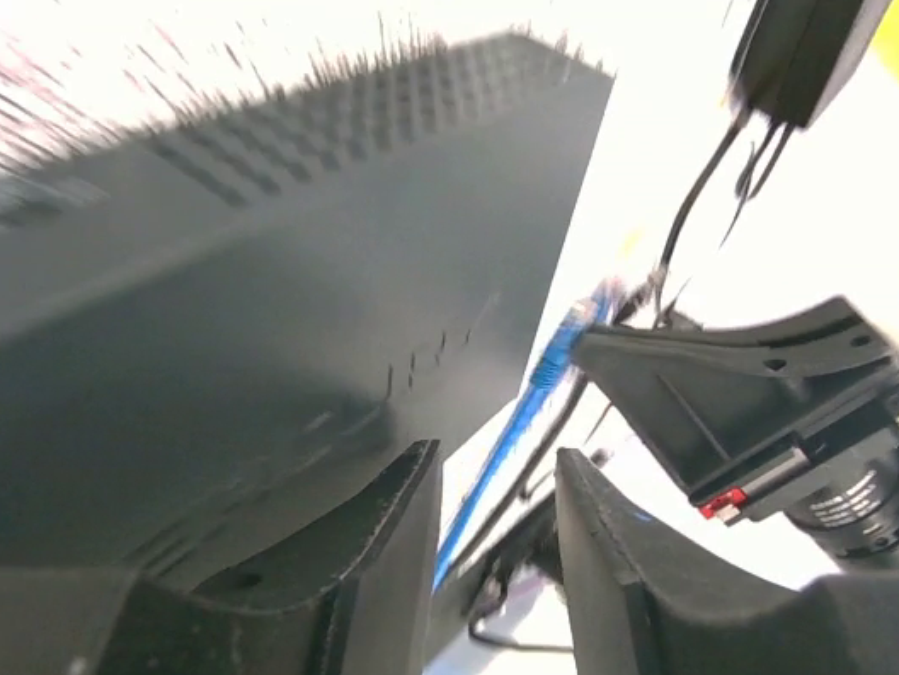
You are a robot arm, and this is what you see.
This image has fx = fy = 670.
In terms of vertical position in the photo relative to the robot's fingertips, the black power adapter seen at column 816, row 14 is further up.
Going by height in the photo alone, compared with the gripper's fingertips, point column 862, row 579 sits lower.
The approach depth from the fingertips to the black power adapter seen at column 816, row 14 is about 18.4 cm.
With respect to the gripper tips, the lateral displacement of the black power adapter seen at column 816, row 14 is 11.9 cm right.
